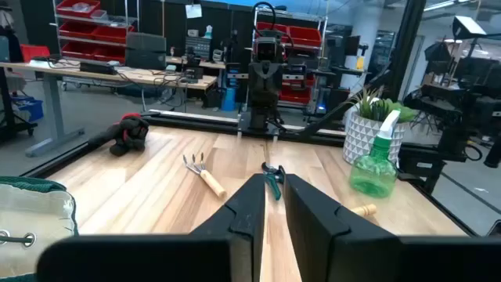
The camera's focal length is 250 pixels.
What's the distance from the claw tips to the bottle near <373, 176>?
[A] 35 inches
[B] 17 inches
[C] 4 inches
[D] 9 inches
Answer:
[B]
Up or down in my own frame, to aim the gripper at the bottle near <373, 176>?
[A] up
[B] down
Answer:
[B]
